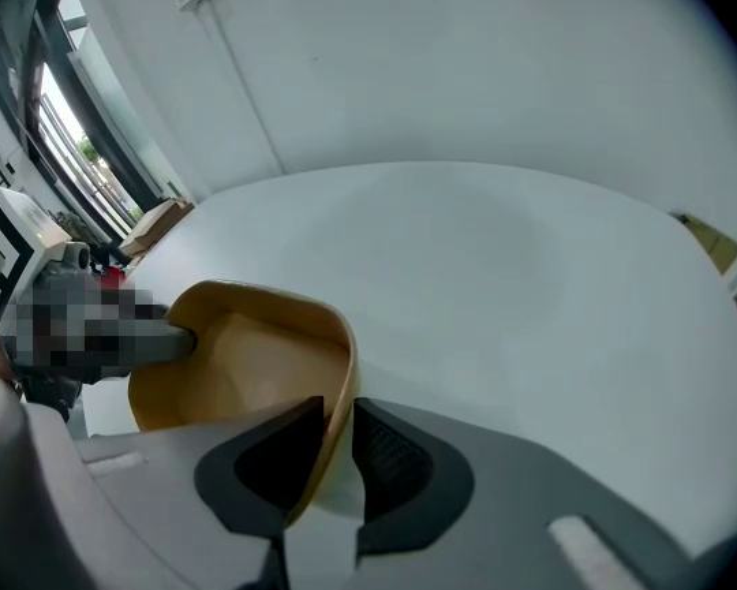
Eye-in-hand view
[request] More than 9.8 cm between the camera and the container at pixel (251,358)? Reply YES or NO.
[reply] YES
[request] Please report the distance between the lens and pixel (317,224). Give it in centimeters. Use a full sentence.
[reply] In camera coordinates, pixel (317,224) has a depth of 24.8 cm.
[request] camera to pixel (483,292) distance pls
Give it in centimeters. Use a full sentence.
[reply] The camera sees pixel (483,292) at a depth of 15.0 cm.
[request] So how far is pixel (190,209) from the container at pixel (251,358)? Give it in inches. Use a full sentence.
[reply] In the real scene, pixel (190,209) and the container at pixel (251,358) are separated by 27.6 in, point to point.
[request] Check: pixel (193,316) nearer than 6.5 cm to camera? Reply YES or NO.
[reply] NO
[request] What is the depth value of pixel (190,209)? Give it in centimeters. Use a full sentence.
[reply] Pixel (190,209) is at a depth of 50.7 cm.
